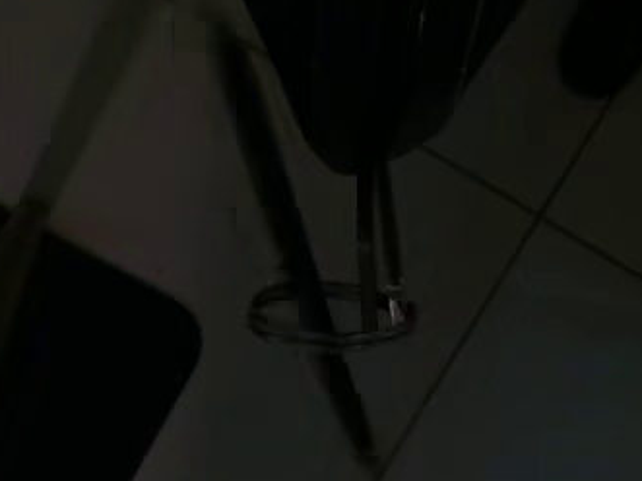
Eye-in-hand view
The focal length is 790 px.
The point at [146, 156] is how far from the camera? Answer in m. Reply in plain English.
Measured from the camera, the point at [146, 156] is 0.63 meters away.
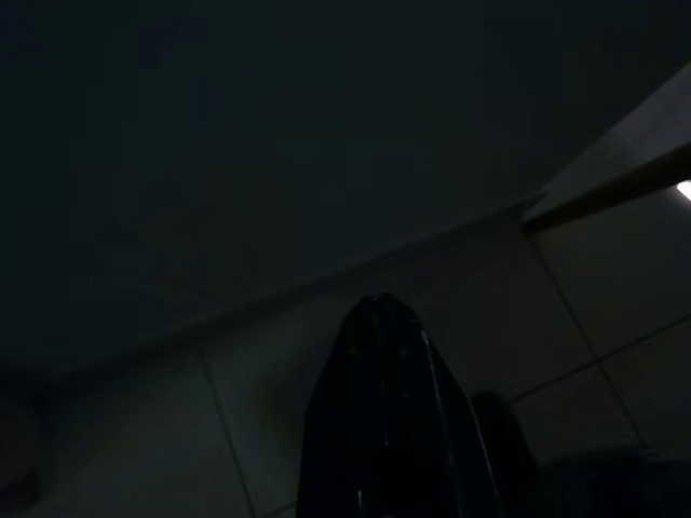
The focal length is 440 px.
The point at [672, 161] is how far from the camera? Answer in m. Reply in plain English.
Measured from the camera, the point at [672, 161] is 0.53 meters away.
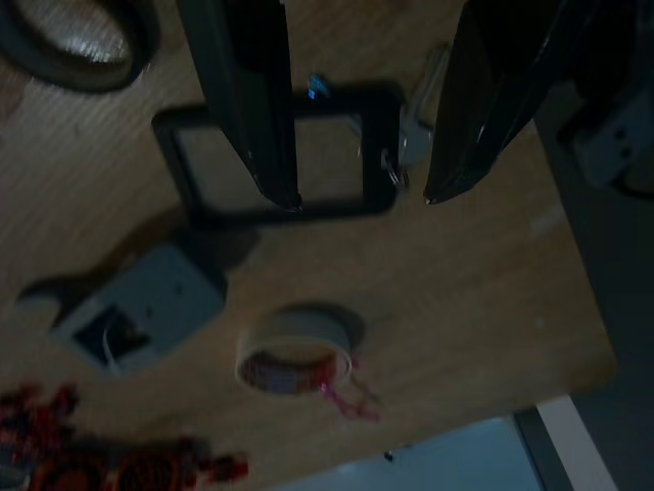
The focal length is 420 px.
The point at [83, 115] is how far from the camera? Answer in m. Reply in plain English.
Measured from the camera, the point at [83, 115] is 0.23 meters away.
